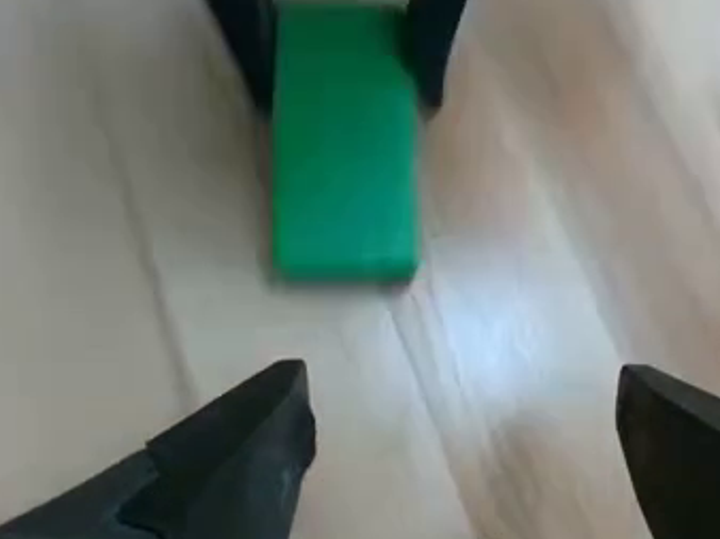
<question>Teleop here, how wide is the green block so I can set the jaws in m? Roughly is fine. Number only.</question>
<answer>0.03</answer>
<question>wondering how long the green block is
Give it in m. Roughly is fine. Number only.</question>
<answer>0.06</answer>
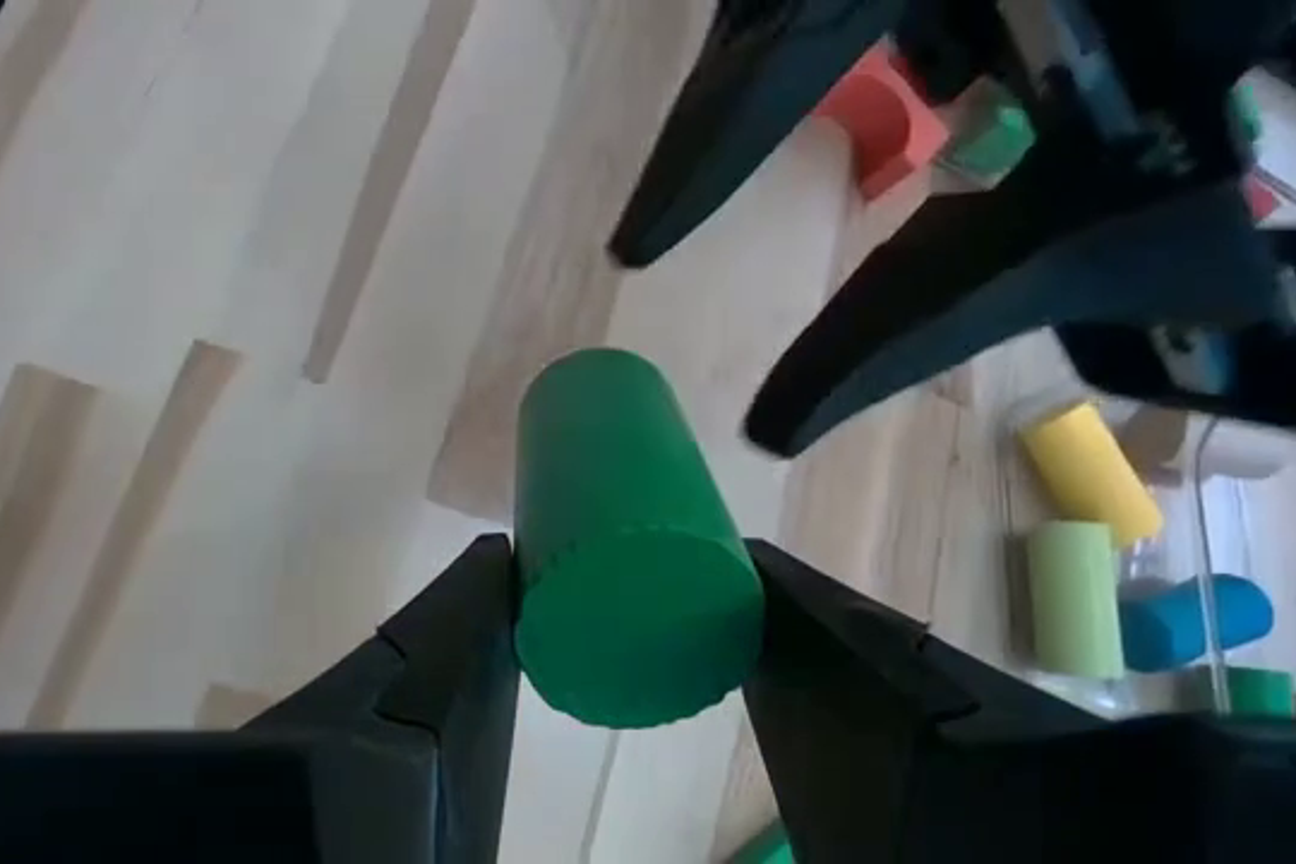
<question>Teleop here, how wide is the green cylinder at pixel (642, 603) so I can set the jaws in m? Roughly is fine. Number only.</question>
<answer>0.03</answer>
